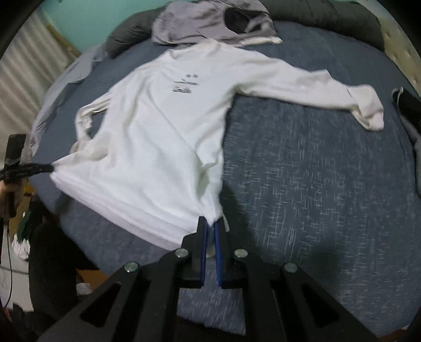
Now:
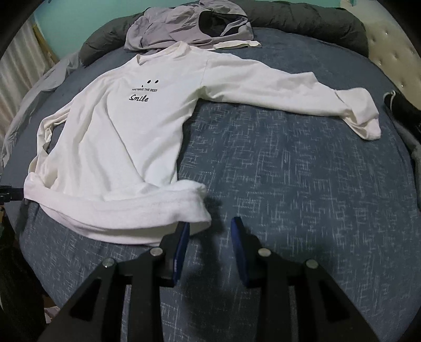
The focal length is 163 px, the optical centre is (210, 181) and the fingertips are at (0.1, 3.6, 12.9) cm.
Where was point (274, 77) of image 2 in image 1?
[294, 75]
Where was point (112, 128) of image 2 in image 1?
[161, 115]
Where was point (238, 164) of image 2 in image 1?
[267, 143]
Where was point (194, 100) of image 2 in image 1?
[231, 94]
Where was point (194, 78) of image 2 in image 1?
[229, 75]
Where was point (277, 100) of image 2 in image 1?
[297, 95]
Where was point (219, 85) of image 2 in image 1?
[251, 82]
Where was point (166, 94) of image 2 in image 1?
[207, 88]
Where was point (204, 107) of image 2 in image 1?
[239, 99]
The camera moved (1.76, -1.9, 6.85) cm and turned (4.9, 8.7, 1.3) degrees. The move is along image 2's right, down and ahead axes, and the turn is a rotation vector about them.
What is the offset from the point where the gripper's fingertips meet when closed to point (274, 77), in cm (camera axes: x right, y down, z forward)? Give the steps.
In image 1: (294, 75)
Lens distortion: too large to triangulate
Depth ~ 23.0 cm
Right of the camera ~ 11.3 cm
Down from the camera ~ -18.6 cm
Offset = (right, down, depth) - fingertips = (11.3, -18.6, 23.0) - (0.1, 3.6, 12.9) = (11.2, -22.2, 10.1) cm
Would closing now pinch that exact spot? no
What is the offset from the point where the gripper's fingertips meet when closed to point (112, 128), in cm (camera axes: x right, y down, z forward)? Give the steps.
In image 1: (161, 115)
Lens distortion: too large to triangulate
Depth ~ 23.6 cm
Right of the camera ~ -17.2 cm
Down from the camera ~ -9.3 cm
Offset = (right, down, depth) - fingertips = (-17.2, -9.3, 23.6) - (0.1, 3.6, 12.9) = (-17.3, -12.9, 10.7) cm
Would closing now pinch that exact spot? no
